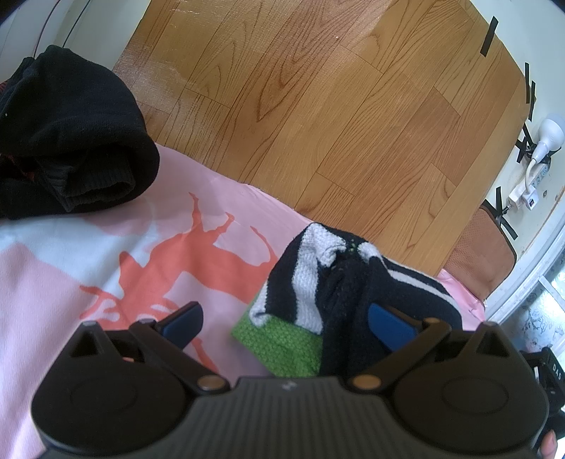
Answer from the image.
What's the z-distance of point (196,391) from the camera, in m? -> 0.057 m
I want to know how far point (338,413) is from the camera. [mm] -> 48 mm
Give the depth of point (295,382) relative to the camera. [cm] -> 6.0 cm
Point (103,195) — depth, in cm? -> 16.3 cm
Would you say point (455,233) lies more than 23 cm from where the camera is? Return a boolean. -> true
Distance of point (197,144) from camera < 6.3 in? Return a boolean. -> false
